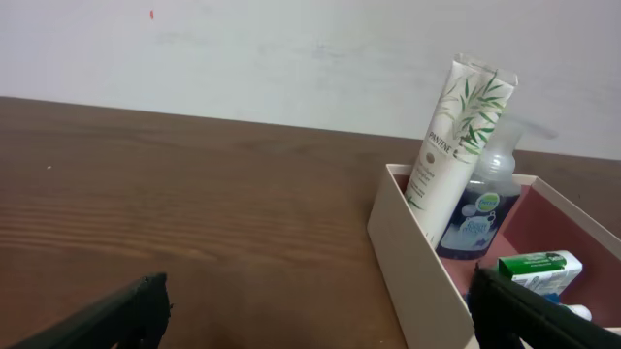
**Question:** Tell me how far the end effector's fingertips are from the white tube at pixel 479,85.
1: 12.8 cm 2: 22.4 cm
**Answer:** 2

